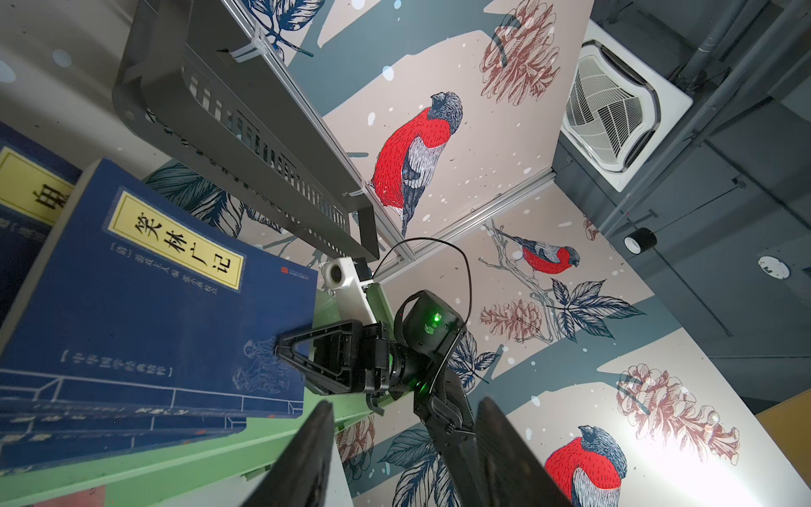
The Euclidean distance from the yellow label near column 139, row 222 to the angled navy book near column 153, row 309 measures 5.2 cm.
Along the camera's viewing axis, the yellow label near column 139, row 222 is 18.0 cm out.
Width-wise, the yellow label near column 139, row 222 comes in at 2.4 cm.
